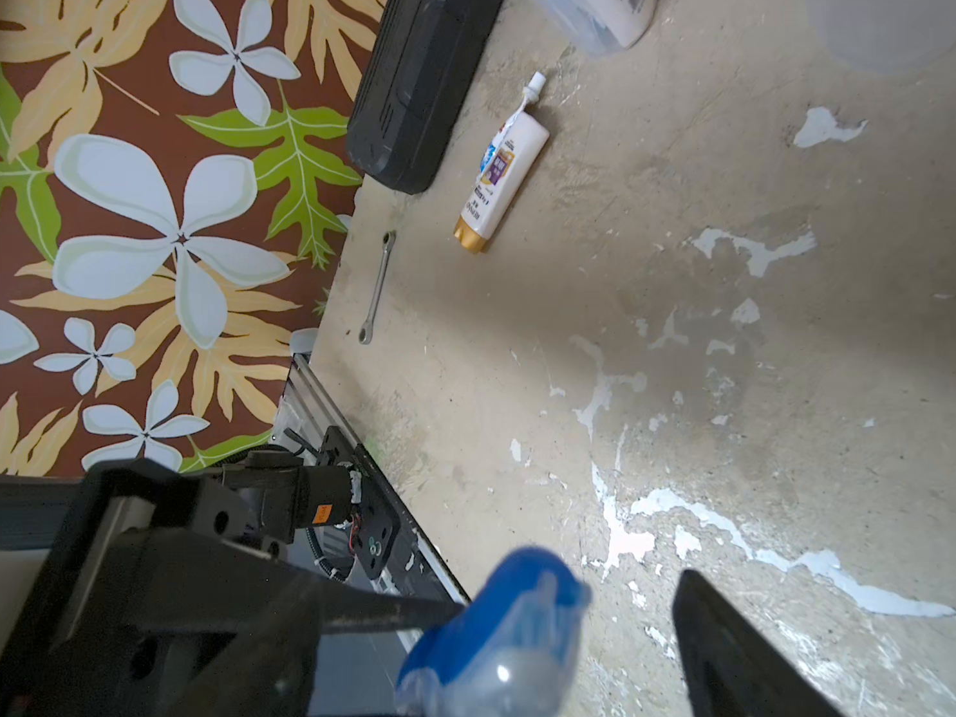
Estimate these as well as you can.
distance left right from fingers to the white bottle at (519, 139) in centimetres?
1.9 cm right
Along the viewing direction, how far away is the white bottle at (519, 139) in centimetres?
approx. 37.1 cm
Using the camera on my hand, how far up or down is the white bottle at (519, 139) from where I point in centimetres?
7.1 cm up
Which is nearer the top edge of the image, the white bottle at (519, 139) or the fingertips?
the white bottle at (519, 139)
